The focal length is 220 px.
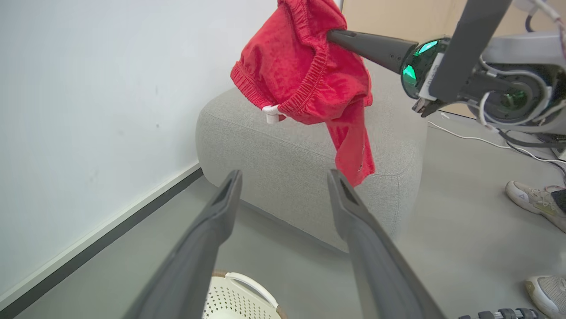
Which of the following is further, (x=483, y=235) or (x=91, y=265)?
(x=483, y=235)

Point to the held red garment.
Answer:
(305, 75)

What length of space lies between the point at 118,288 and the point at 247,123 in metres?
0.507

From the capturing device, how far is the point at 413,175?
40.9cm

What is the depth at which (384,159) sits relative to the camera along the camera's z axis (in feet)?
1.308

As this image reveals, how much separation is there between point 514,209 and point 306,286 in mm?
790

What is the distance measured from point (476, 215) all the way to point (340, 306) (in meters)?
0.570

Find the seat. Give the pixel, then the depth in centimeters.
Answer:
(274, 141), 45.5 centimeters

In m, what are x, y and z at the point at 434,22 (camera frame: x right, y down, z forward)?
(0.738, -0.734, 1.015)

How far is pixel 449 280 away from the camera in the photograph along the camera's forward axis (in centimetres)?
53.2

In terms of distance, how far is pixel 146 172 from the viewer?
2.000ft

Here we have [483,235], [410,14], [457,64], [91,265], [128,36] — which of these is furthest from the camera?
[410,14]

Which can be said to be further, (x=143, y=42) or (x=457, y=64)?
(x=143, y=42)

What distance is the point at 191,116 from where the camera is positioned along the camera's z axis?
0.674m

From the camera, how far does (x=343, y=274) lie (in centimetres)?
55.2

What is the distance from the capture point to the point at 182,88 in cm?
61.1

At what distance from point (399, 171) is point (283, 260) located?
0.373 meters

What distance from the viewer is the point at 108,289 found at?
486mm

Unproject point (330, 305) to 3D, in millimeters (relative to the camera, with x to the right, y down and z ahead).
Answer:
(105, 322, 496)
